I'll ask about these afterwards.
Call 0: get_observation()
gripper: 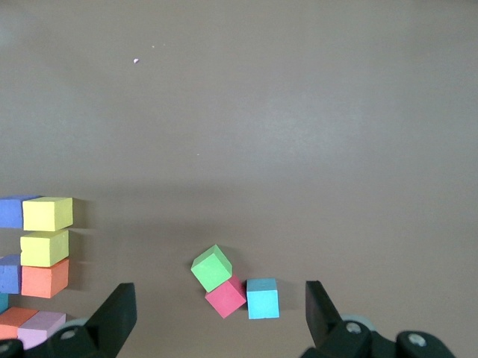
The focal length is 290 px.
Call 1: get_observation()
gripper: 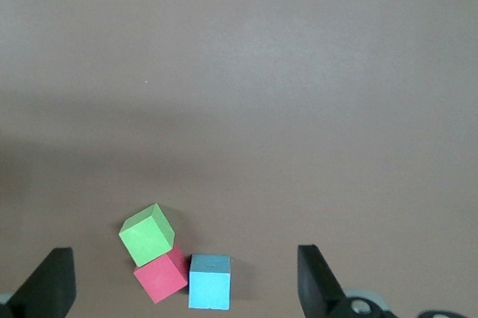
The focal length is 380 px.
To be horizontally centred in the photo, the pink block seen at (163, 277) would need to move right.
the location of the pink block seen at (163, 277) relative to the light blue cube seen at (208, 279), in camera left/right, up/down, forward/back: 2.7 inches left, 0.2 inches up and 0.1 inches back
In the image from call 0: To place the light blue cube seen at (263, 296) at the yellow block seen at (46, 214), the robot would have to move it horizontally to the left in the image.
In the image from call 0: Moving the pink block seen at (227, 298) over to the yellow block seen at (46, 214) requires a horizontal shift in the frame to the left.
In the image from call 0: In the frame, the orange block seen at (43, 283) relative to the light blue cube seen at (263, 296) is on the left.
